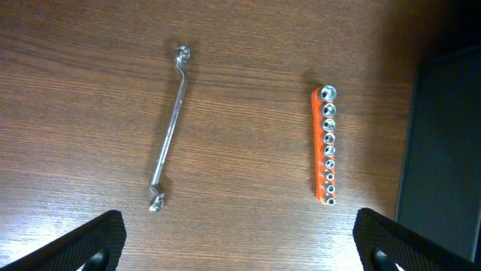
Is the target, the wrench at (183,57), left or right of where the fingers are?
Left.
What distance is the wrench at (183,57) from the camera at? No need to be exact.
237 mm.
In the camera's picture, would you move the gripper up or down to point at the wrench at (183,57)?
Up.
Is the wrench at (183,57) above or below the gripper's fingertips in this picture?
Above.
